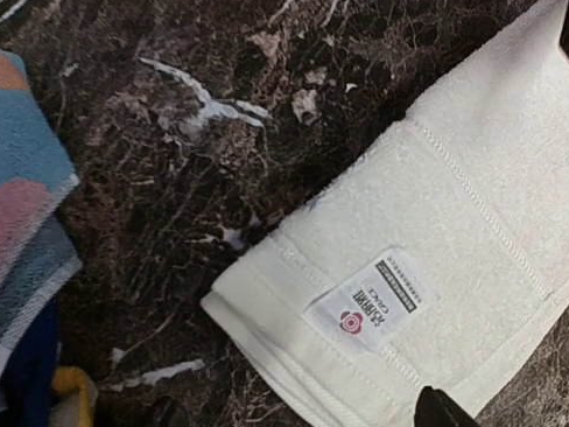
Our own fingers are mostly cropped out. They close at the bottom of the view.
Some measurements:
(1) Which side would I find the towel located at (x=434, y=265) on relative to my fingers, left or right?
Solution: Easy: right.
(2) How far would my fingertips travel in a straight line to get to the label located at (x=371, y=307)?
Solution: I'd put it at 2.6in.
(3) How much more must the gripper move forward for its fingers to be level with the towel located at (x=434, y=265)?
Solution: Estimated 2.7in.
